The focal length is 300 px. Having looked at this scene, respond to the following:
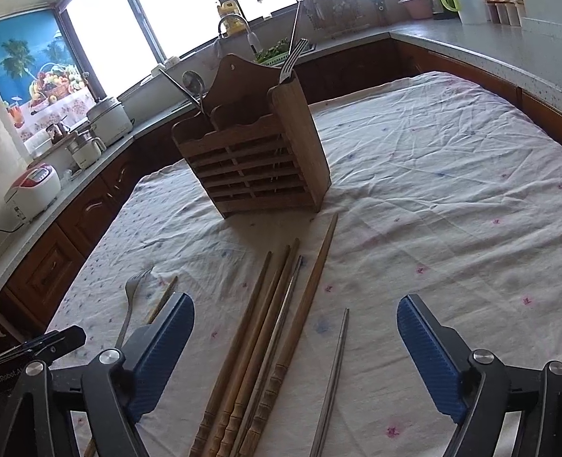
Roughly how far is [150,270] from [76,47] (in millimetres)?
2574

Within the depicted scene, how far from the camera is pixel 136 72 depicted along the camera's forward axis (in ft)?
6.259

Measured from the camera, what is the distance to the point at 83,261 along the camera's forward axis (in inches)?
41.30

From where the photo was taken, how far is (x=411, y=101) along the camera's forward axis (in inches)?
17.50

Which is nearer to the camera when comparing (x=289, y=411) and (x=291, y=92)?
(x=289, y=411)

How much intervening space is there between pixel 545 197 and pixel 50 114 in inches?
96.43

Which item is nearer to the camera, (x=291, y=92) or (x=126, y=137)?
(x=291, y=92)

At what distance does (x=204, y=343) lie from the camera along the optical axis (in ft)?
0.782

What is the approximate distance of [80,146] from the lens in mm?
1332

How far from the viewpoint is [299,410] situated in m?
0.164

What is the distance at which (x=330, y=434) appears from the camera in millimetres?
143

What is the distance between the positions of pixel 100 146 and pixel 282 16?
1.301 m

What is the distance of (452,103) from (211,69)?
170.6 centimetres

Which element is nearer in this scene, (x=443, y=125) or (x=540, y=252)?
(x=540, y=252)

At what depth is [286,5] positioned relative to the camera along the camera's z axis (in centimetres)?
151.1

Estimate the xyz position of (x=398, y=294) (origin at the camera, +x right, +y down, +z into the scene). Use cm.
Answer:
(8.5, 4.9, 20.1)

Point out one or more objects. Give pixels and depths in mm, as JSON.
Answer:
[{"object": "thin metal chopstick", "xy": [328, 395], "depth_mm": 165}, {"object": "wooden holder", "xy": [253, 170], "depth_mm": 317}]

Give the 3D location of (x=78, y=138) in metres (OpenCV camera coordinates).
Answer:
(-1.148, -0.488, 1.322)
